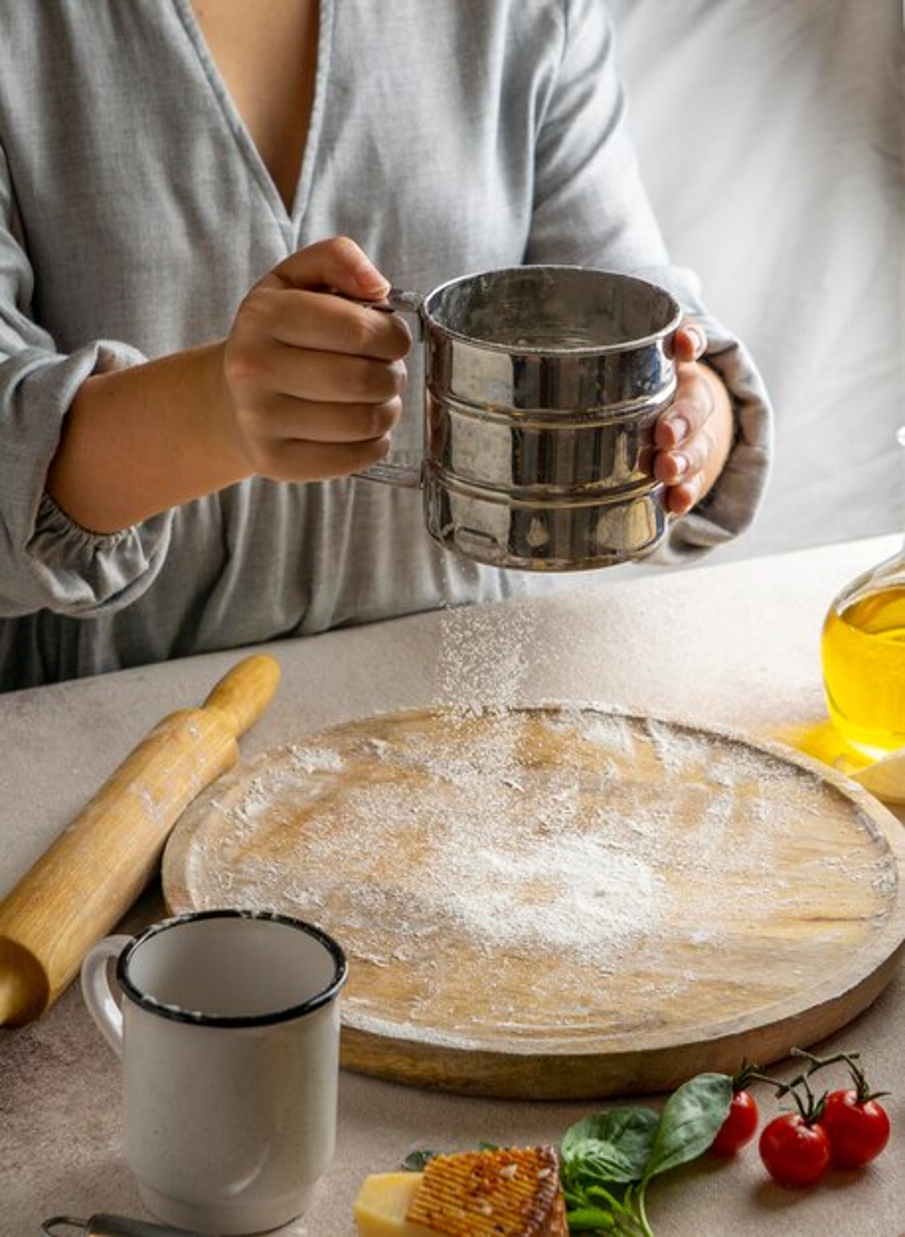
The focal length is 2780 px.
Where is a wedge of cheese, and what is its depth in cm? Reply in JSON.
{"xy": [467, 1198], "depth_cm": 94.9}
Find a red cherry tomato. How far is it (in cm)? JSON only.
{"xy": [795, 1151], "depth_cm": 100.6}
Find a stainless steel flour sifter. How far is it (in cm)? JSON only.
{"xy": [540, 413], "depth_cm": 104.2}
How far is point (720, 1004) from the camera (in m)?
1.092
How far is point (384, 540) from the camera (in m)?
1.549
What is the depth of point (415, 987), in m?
1.102
